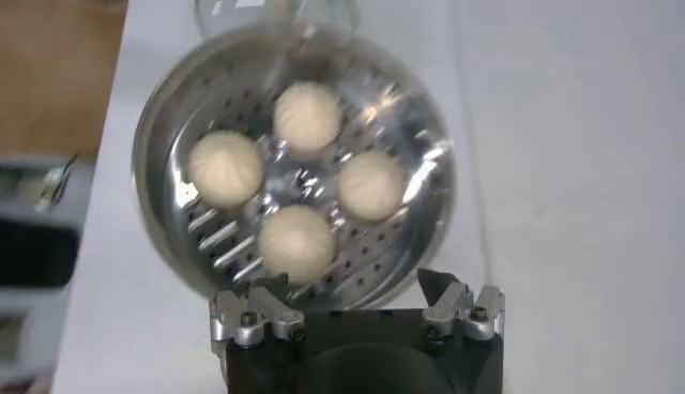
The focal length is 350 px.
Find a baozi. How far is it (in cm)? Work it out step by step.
Pixel: (307, 117)
Edge pixels: (280, 95), (333, 138)
Span in pixels = √((333 - 280)² + (138 - 95)²) = 68 px
Real span ≈ 7.2 cm
Depth = focal length × real span / span in pixels = 350 × 7.2 / 68 = 37.1 cm
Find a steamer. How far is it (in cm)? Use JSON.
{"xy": [150, 139], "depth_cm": 31.9}
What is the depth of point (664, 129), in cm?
69.5
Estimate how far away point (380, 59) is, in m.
0.376
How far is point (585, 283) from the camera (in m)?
0.577
